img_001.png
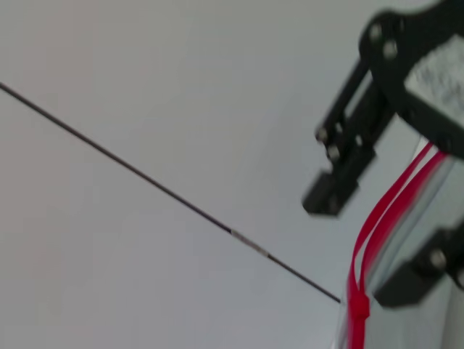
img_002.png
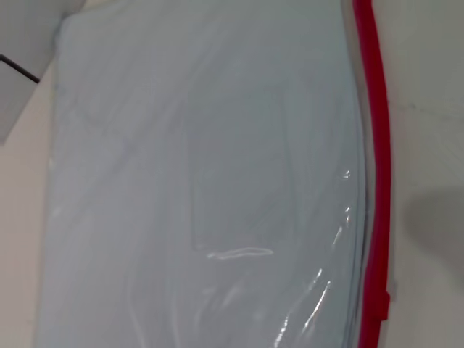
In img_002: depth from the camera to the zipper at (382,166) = 22cm
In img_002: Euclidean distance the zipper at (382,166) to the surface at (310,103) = 5cm
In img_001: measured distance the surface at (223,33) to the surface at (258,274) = 21cm
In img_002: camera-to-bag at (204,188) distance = 26cm
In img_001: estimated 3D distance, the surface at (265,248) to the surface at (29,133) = 22cm
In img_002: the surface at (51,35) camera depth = 34cm
